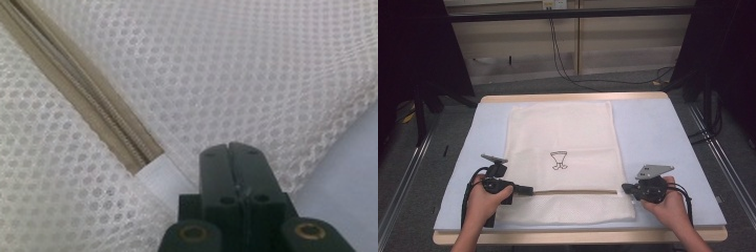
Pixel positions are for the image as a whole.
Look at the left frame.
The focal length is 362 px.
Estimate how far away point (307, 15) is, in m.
0.13
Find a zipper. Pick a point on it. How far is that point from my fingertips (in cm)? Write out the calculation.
Where the fingertips would meet: at (225, 175), depth ≈ 11.2 cm
Zipper: at (68, 72), depth ≈ 12.0 cm
Ahead = object depth − fingertip depth = 12.0 − 11.2 = 0.8 cm
Right of the fingertips ≈ -5.2 cm
Down from the fingertips ≈ -3.4 cm
Distance = √(ahead² + right² + down²) = √(0.8² + (-5.2)² + (-3.4)²) = 6.3 cm
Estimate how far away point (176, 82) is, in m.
0.11
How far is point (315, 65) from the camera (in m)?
0.11
